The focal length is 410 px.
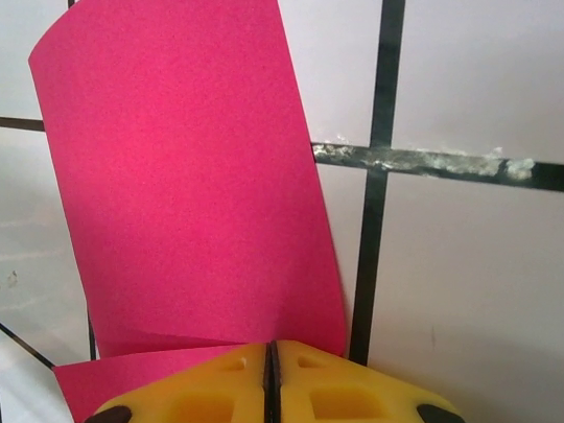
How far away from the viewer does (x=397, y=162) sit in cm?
7.2

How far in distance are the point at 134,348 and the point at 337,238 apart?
0.274 feet

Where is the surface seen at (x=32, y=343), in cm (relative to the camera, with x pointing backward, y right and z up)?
(-17.7, -11.1, -5.8)

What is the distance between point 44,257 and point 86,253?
0.035 m

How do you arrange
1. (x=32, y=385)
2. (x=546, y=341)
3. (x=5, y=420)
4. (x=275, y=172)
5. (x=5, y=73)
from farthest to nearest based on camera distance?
(x=5, y=420)
(x=32, y=385)
(x=5, y=73)
(x=275, y=172)
(x=546, y=341)

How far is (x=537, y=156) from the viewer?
0.198ft

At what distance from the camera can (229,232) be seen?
3.79 inches

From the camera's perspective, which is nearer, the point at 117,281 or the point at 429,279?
the point at 429,279

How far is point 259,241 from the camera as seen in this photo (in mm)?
92

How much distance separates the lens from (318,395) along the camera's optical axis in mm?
70

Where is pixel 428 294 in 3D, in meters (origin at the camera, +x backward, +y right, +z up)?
(-0.073, 0.025, -0.014)

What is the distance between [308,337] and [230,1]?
0.240 ft

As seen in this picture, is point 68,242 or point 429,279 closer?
point 429,279

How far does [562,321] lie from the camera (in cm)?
6.2

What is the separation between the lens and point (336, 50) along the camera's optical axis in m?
0.075

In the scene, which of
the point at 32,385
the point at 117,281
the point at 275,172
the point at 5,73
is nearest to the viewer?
the point at 275,172

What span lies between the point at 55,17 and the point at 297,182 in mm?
101

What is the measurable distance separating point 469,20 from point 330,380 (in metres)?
0.062

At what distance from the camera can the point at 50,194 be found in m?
0.145

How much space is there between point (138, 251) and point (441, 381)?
85mm

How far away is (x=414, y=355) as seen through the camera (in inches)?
3.00

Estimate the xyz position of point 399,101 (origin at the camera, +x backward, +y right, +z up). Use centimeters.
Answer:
(-7.0, 2.0, 1.8)

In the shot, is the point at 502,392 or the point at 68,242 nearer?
the point at 502,392
